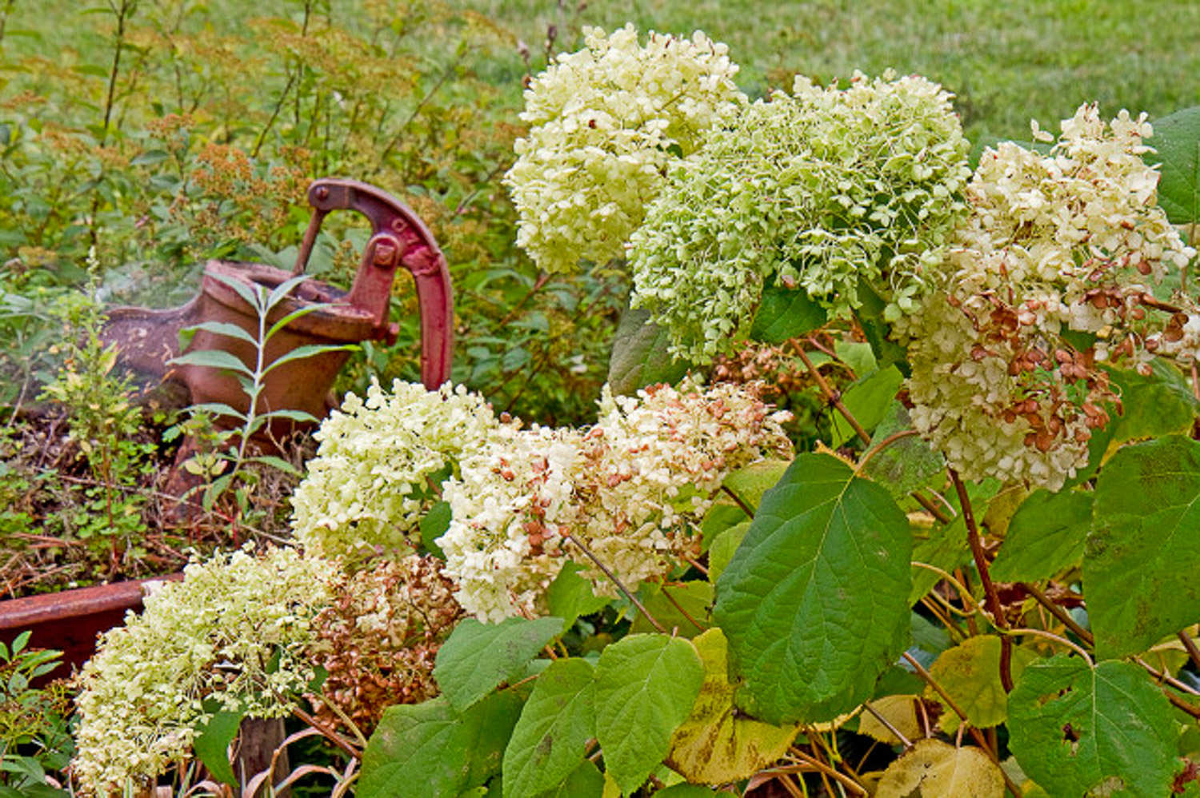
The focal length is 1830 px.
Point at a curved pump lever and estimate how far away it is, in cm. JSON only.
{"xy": [386, 261], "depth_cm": 157.4}
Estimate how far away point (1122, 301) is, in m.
0.908
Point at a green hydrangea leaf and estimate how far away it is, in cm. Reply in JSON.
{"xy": [818, 593], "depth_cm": 100.1}
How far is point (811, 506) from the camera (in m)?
1.024
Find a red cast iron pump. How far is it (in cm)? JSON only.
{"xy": [307, 329], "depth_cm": 157.2}
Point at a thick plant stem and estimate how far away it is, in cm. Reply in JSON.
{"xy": [986, 584], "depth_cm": 112.4}
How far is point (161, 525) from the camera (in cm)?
154.5
